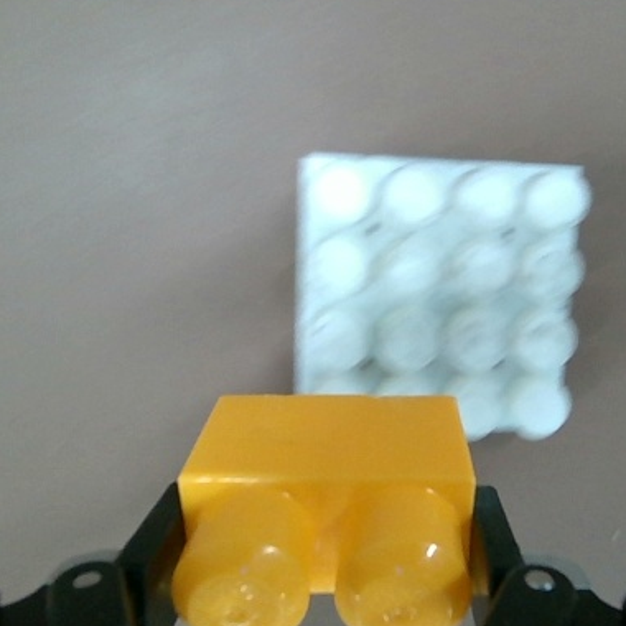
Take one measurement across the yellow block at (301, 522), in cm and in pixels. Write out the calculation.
True span ≈ 6.0 cm
Endpoints: (186, 522), (470, 522)
Apparent span = 470 − 186 = 284 px
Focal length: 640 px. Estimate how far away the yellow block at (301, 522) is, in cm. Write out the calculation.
Depth = focal length × true span / apparent span = 640 × 6.0 / 284 = 13.5 cm
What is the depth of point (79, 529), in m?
0.296
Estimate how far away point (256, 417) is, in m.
0.155
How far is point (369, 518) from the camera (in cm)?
12.8
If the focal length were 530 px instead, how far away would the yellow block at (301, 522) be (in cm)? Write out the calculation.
Depth = focal length × true span / apparent span = 530 × 6.0 / 284 = 11.2 cm
